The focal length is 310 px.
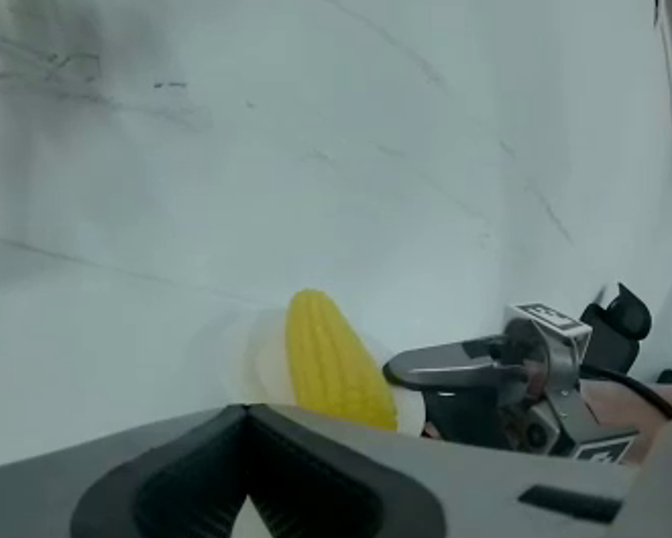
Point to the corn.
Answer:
(332, 357)

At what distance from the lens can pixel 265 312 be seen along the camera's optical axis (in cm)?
31.3

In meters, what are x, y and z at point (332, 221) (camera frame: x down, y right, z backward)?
(-0.053, -0.002, -0.342)

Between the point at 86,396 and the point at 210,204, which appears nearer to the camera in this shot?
the point at 86,396

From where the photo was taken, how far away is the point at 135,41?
168mm

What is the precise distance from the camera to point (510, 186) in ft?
1.651

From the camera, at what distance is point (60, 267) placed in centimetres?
19.0

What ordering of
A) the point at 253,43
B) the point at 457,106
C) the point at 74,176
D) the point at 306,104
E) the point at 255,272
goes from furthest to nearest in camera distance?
1. the point at 457,106
2. the point at 255,272
3. the point at 306,104
4. the point at 253,43
5. the point at 74,176

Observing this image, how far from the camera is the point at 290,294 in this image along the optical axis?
0.354 m

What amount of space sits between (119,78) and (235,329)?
0.235m

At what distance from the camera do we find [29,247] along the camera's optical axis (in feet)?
0.592

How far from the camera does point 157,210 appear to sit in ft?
0.774

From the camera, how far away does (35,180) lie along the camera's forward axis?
6.49 inches

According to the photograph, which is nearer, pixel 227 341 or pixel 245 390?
pixel 245 390

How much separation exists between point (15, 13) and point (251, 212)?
0.272 metres

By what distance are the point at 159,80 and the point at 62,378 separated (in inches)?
9.07

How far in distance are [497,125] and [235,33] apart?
0.385 metres

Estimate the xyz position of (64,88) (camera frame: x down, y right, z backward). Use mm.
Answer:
(-143, -198, -151)
